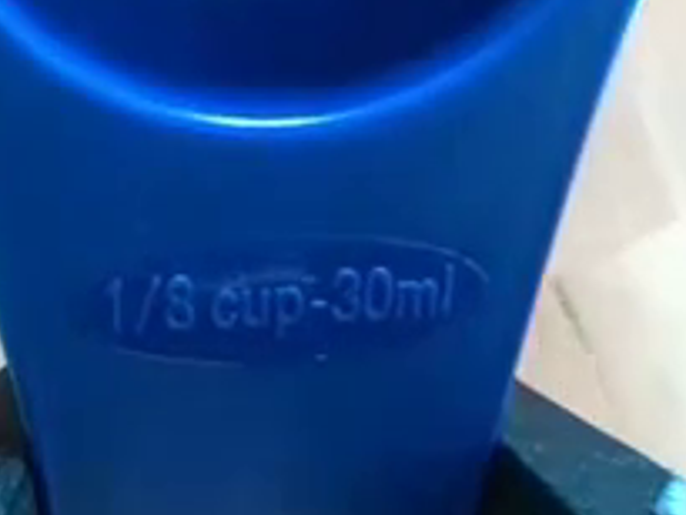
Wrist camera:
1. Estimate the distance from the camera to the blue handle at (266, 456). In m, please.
About 0.083 m.
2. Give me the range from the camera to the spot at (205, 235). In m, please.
About 0.073 m.
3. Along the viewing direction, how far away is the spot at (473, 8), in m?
About 0.075 m.
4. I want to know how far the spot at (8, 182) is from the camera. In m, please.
About 0.069 m.
